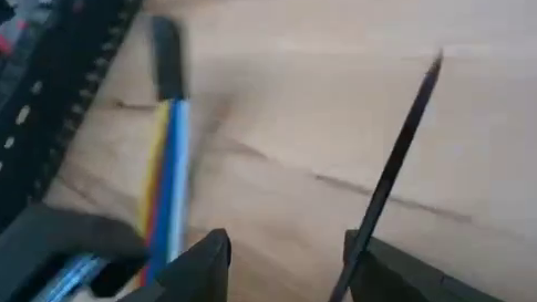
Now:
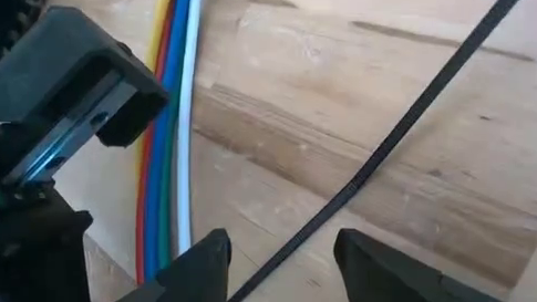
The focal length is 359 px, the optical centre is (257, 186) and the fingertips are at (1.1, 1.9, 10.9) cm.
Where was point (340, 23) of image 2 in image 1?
[304, 176]
